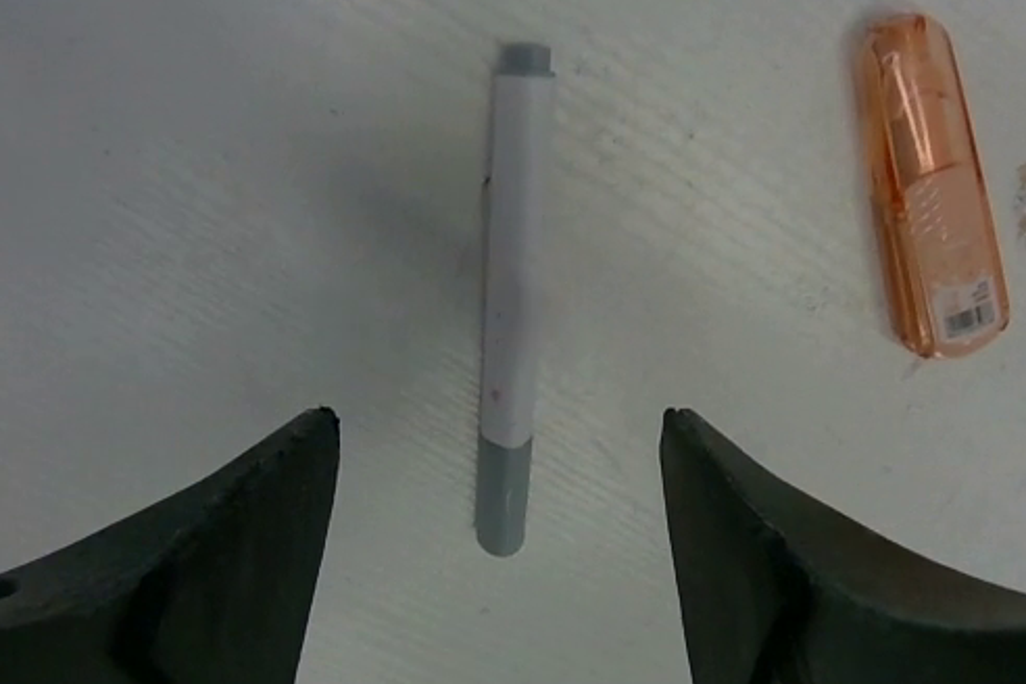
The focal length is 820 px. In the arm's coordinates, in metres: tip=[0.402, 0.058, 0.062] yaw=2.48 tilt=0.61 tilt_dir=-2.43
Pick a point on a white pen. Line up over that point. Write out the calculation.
White pen: at (511, 282)
Where the gripper would land: (489, 338)
Error right in the image ≈ 0.005 m
Error up in the image ≈ 0.013 m
Image right, in the arm's axes = (cos(yaw), sin(yaw)) = (cos(2.48), sin(2.48)) = (-0.789, 0.614)
Image up, in the arm's axes = (-sin(yaw), cos(yaw)) = (-0.614, -0.789)
Move = error right * image right + error up * image up = 0.005 * (-0.789, 0.614) + 0.013 * (-0.614, -0.789) = (-0.012, -0.007) m
Target = tip + move = (0.402, 0.058) + (-0.012, -0.007) = (0.390, 0.051) m
Length of the move = sqrt((-0.012)^2 + (-0.007)^2) = 0.014 m
Lined up already (within 0.02 m)? 0.014 < 0.02, so yes
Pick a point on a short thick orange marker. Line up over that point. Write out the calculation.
Short thick orange marker: at (935, 188)
Where the gripper would land: (489, 338)
Error right in the image ≈ 0.104 m
Error up in the image ≈ 0.037 m
Image right, in the arm's axes = (cos(yaw), sin(yaw)) = (cos(2.48), sin(2.48)) = (-0.789, 0.614)
Image up, in the arm's axes = (-sin(yaw), cos(yaw)) = (-0.614, -0.789)
Move = error right * image right + error up * image up = 0.104 * (-0.789, 0.614) + 0.037 * (-0.614, -0.789) = (-0.105, 0.035) m
Target = tip + move = (0.402, 0.058) + (-0.105, 0.035) = (0.297, 0.093) m
Length of the move = sqrt((-0.105)^2 + 0.035^2) = 0.111 m
Lined up already (within 0.02 m)? 0.111 >= 0.02, so no
